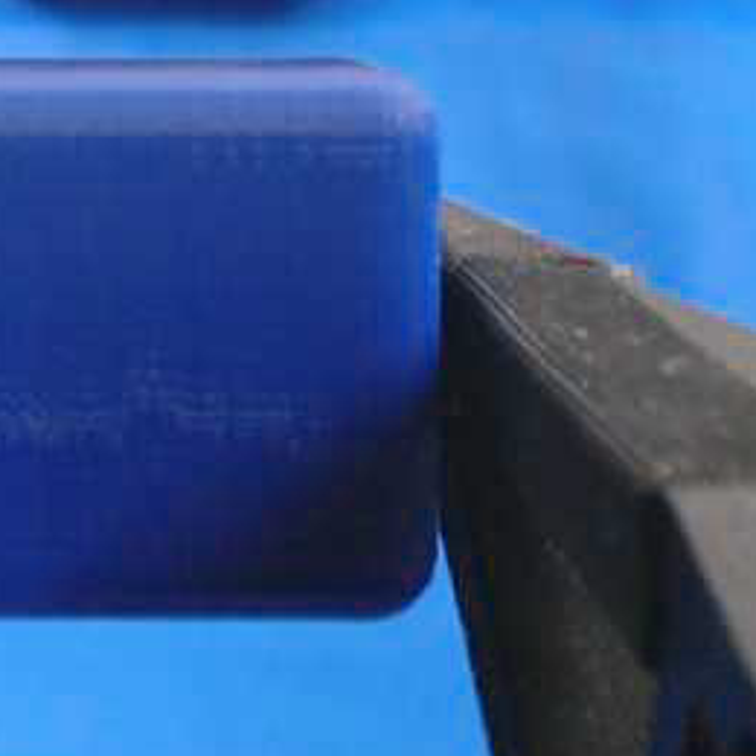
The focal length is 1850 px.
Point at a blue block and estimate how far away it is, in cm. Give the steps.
Position in the image: (152, 286)
Opposite edges: (148, 65), (148, 612)
Span in the image = 612 − 65 = 547 px
Physical span ≈ 4.0 cm
Depth = focal length × physical span / span in the image = 1850 × 4.0 / 547 = 13.5 cm
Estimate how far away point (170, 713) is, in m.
0.43
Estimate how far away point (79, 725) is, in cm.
42.8
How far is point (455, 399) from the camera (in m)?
0.15
